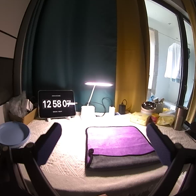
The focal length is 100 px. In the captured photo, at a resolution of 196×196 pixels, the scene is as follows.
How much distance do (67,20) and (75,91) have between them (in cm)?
51.8

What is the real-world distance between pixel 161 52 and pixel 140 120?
2365mm

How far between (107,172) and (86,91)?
53.7cm

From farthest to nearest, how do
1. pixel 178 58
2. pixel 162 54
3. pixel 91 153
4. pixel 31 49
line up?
pixel 162 54 > pixel 178 58 > pixel 31 49 > pixel 91 153

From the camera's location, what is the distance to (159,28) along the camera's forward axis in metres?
1.831

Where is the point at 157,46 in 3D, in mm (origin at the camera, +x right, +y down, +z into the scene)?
(1511, -1303, 2026)

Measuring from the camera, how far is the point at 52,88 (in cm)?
65.4

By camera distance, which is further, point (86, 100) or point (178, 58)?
point (178, 58)

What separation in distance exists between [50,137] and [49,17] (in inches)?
30.69

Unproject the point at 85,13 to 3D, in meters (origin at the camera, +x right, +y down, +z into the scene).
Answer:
(-0.098, -0.580, 0.524)

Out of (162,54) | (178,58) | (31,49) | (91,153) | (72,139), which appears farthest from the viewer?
(162,54)

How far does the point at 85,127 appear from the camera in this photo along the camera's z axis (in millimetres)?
544

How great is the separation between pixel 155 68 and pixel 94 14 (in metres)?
2.219

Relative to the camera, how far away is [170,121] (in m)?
0.516

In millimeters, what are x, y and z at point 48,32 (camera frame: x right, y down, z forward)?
(-343, -439, 527)

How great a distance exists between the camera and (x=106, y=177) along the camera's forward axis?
0.791ft

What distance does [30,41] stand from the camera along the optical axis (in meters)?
0.482

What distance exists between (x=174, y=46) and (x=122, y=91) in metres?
1.844

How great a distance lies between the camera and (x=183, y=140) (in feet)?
1.208

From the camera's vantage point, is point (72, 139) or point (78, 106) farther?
point (78, 106)

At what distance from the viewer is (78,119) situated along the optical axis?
0.638 metres

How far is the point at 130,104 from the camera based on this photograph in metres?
0.759

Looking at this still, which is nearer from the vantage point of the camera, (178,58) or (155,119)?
(155,119)
